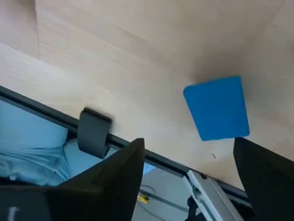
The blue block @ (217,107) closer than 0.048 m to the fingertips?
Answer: Yep
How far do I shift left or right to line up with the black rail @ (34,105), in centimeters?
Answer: left by 13.3
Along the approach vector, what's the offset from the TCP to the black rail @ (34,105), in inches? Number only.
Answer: 2.8
